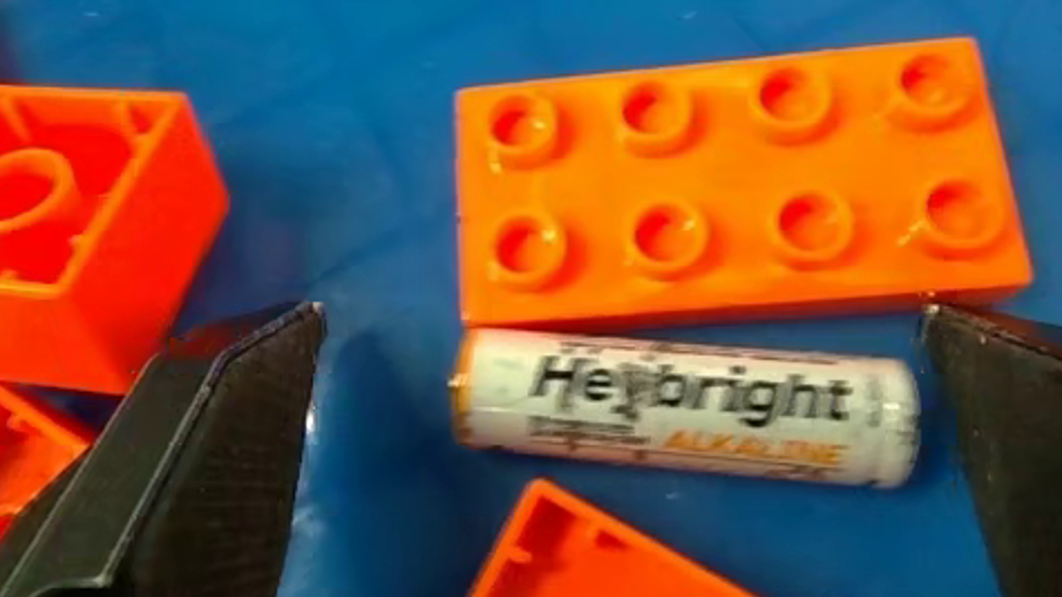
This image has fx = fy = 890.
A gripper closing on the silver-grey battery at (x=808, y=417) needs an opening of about 1.3 cm.
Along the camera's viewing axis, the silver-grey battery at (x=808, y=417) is 9.2 cm out.
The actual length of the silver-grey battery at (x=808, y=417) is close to 5.0 cm.
